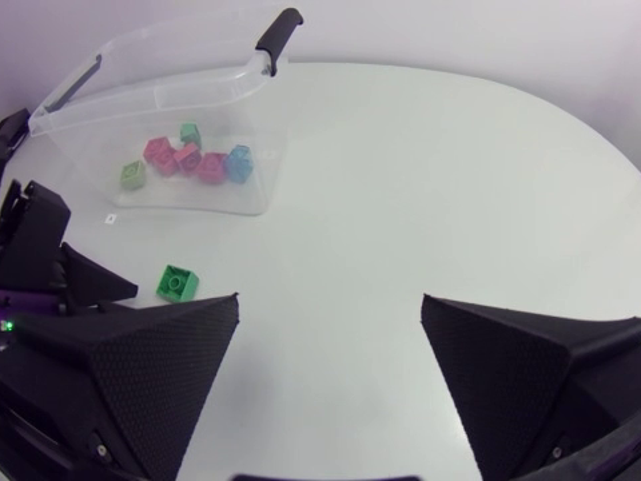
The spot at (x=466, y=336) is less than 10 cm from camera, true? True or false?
True

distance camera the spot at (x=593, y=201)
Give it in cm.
Roughly 31.4 cm

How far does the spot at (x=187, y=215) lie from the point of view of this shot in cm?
Roughly 33.3 cm

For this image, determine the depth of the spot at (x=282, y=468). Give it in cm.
Roughly 19.9 cm

